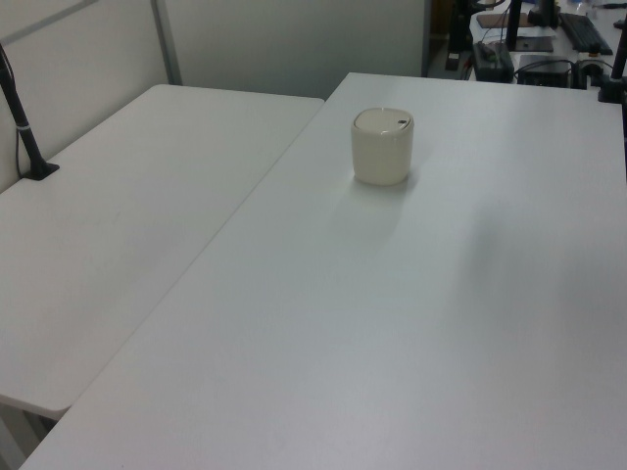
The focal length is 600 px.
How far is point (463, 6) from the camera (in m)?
0.981
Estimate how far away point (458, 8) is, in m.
0.985
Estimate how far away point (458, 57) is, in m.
1.030
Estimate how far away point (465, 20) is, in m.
0.966
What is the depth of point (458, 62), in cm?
103.7
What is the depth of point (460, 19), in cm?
96.7
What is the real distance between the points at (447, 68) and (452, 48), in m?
0.054
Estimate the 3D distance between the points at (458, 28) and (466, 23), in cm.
1.4
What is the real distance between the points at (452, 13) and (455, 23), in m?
0.049
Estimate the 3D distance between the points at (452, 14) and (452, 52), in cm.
6.3
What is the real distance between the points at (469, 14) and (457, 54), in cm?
6.7
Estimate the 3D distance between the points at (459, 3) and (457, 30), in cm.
4.5
